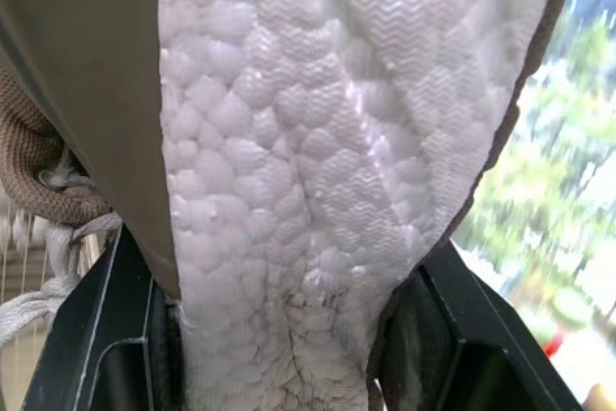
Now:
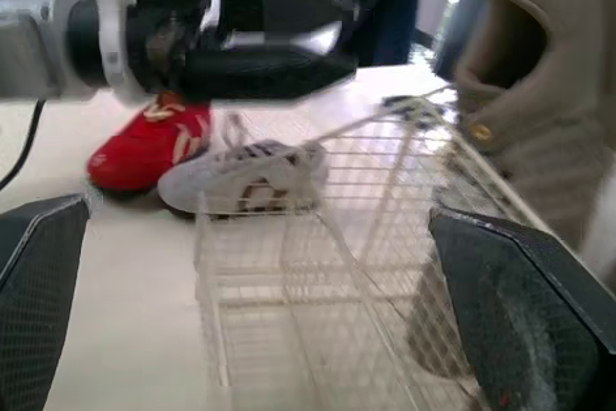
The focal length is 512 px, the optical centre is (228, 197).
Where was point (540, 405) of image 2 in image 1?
on the gripper
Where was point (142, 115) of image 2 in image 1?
out of view
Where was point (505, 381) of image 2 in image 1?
on the gripper
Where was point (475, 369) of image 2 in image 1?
on the gripper
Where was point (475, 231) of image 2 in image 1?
on the gripper
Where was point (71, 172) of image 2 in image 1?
out of view
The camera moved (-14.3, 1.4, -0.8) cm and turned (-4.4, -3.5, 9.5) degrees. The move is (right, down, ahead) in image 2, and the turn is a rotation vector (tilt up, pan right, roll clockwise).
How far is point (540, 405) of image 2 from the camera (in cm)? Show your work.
Same point in image 1: it moves with the camera, so can't triangulate
Estimated depth ≈ 6.7 cm
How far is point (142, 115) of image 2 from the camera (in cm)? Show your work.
Same point in image 1: out of view, so can't triangulate
Estimated depth ≈ 51.9 cm
